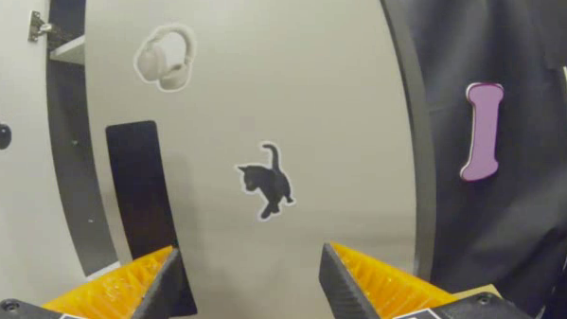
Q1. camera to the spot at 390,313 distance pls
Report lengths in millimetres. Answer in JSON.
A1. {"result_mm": 90}

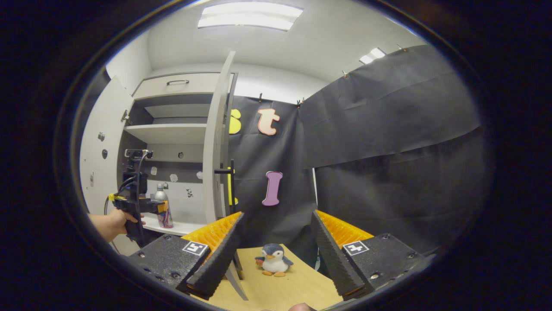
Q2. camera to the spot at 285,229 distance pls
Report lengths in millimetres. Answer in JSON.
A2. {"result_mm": 1073}

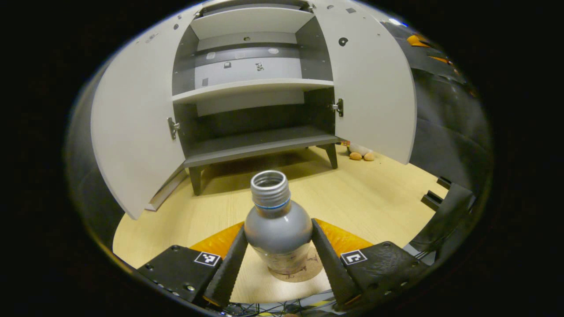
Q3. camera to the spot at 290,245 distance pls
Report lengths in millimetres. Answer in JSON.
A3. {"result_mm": 91}

